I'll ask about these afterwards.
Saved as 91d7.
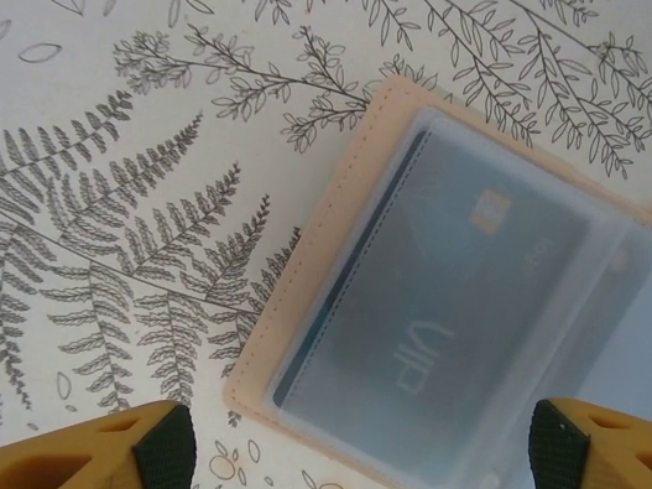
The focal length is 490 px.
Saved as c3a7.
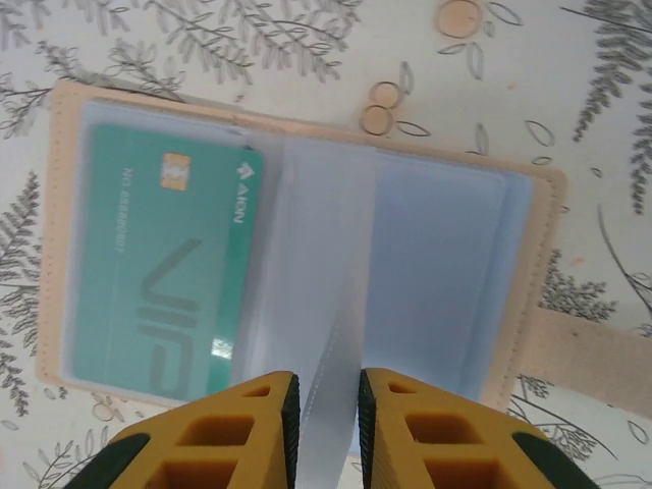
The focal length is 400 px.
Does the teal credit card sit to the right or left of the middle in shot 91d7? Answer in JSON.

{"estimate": "right"}

